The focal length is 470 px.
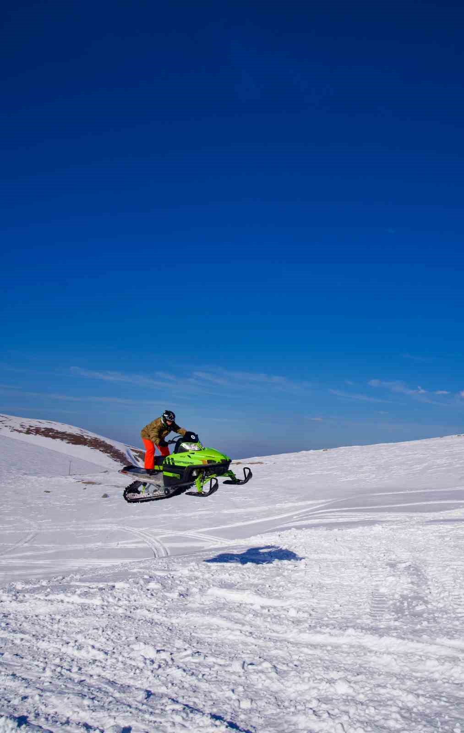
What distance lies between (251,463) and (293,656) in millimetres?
27173

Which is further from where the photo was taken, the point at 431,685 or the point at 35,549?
the point at 35,549

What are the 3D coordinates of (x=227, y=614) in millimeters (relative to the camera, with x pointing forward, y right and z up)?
(6867, -66, -3599)

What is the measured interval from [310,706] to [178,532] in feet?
42.0

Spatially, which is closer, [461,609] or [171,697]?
[171,697]

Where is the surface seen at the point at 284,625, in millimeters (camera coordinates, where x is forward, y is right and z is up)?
(6387, 711, -3496)

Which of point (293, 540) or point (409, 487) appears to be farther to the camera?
point (409, 487)

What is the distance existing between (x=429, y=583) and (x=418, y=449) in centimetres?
2417

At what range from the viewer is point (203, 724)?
3.97 metres

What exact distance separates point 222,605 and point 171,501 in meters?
15.2

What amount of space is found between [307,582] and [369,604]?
5.10 ft

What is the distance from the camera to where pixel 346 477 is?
79.7 feet

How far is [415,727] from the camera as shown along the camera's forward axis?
3924 millimetres

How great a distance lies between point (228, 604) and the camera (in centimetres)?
734

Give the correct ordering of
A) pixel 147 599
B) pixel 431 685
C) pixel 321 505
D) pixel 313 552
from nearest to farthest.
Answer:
1. pixel 431 685
2. pixel 147 599
3. pixel 313 552
4. pixel 321 505

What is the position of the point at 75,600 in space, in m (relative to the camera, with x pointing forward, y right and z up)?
(7.46, -2.46, -3.70)

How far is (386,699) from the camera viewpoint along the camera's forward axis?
439cm

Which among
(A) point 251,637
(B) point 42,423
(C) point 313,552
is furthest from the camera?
(B) point 42,423

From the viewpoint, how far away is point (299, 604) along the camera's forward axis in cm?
734

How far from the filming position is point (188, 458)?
22.4 feet

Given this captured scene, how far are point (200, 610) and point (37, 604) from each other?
2.55 metres

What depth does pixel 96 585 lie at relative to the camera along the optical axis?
8320 millimetres

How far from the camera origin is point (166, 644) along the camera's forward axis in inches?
227
